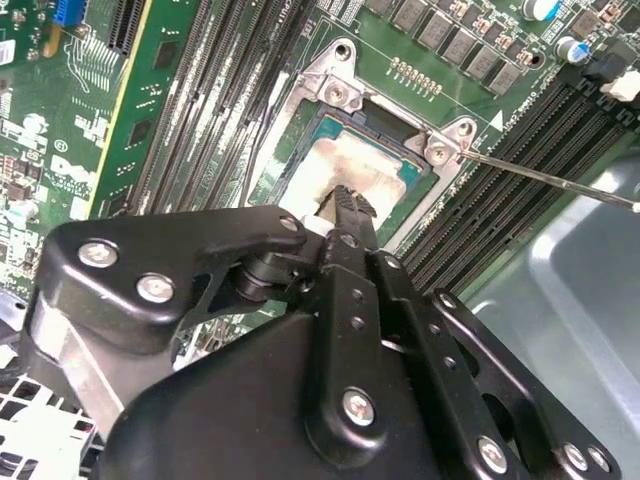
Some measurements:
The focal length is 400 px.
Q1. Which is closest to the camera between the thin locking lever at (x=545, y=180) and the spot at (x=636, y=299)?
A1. The thin locking lever at (x=545, y=180)

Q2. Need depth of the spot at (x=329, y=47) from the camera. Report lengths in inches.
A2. 5.4 in

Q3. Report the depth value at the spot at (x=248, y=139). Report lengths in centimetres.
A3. 15.8 cm

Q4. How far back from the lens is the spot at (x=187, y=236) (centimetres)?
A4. 8.6 cm

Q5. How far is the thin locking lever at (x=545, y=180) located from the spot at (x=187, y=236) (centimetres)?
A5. 10.0 cm

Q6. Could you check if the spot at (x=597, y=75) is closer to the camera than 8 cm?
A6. Nope

